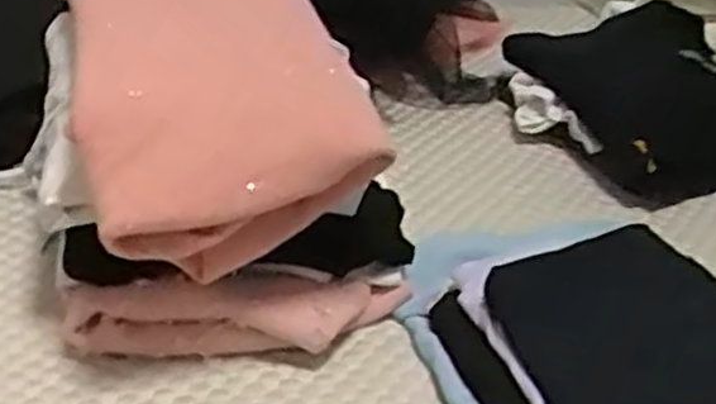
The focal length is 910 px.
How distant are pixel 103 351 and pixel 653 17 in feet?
2.601

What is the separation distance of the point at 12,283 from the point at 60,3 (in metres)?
0.258

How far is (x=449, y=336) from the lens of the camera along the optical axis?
688 mm

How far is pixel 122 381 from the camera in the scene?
0.678m

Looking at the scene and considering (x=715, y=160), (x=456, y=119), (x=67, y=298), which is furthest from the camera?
(x=456, y=119)

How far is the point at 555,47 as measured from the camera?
1.053m

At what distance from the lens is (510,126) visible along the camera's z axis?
995 mm

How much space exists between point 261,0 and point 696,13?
2.008ft

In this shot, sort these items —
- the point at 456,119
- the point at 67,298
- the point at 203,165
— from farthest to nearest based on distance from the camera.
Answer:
the point at 456,119
the point at 67,298
the point at 203,165

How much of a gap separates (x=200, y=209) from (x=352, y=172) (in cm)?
10.5

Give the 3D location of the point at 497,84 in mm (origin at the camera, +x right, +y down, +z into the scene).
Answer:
(165, -139, 1076)

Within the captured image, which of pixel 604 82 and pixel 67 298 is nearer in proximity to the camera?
pixel 67 298

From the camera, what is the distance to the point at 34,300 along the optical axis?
0.742 m

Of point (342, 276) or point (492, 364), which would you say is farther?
point (342, 276)

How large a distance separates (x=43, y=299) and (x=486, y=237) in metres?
0.371

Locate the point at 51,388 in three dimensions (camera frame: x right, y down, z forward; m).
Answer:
(-0.221, 0.134, 0.669)

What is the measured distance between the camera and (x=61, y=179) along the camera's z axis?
654 mm

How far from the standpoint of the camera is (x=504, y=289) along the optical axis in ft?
2.193

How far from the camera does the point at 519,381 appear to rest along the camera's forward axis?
61.8 centimetres

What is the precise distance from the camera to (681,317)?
0.631m

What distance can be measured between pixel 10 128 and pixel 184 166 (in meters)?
0.325

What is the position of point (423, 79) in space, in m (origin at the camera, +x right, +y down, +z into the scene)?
(0.075, -0.140, 1.049)

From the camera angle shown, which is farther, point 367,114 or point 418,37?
point 418,37
